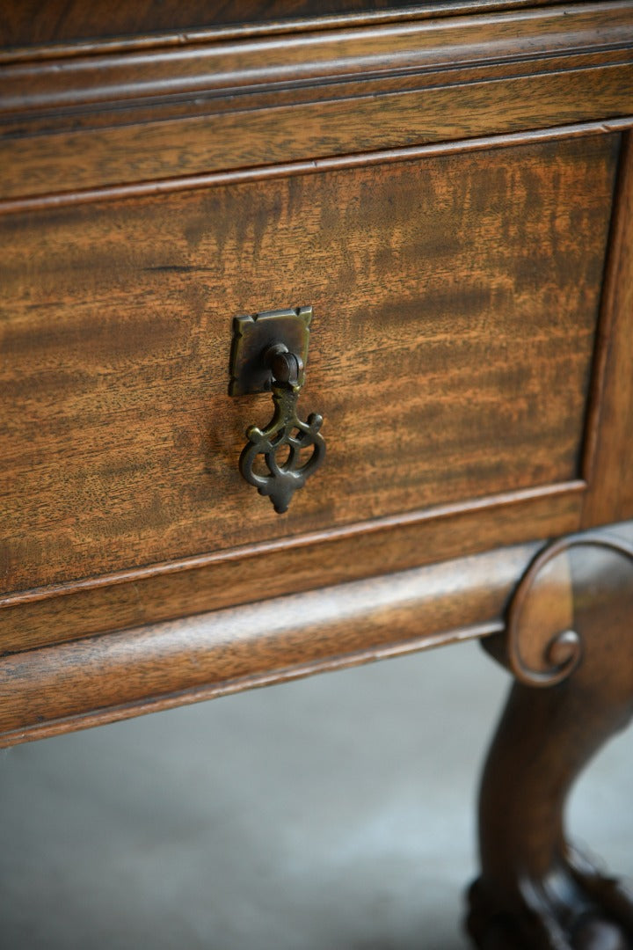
Q: How far does the camera sit from the aged brass hardware? (Unit: millimeters)
A: 618
Q: Is the square brass plate more than 400 mm from where the picture was taken? Answer yes or no.
A: Yes.
Q: From the camera's point of view, is the spot at <245, 125> more than 400 mm away? Answer yes or no.
A: Yes.
